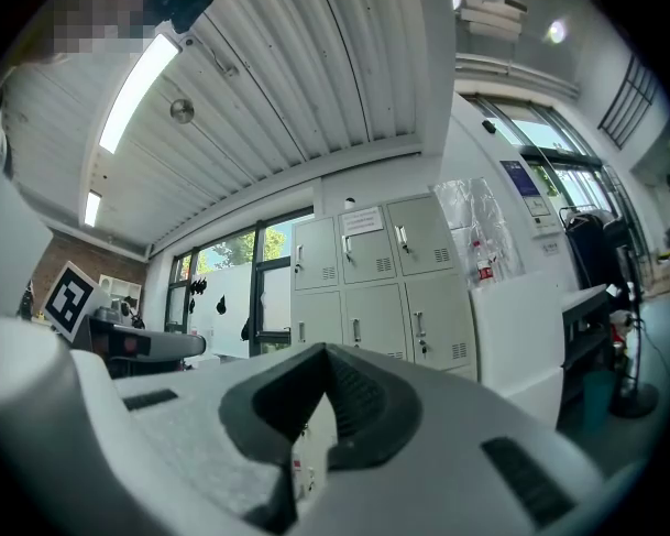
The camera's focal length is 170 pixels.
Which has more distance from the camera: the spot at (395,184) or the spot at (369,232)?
spot at (395,184)

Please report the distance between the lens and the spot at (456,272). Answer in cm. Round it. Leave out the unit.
70

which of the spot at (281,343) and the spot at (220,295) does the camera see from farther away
spot at (220,295)

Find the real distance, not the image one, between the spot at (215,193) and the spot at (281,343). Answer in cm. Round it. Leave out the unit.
212

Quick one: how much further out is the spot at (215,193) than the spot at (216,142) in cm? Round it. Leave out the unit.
65

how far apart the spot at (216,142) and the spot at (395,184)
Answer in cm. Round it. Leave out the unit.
182

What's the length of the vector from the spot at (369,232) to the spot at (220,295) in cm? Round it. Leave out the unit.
225

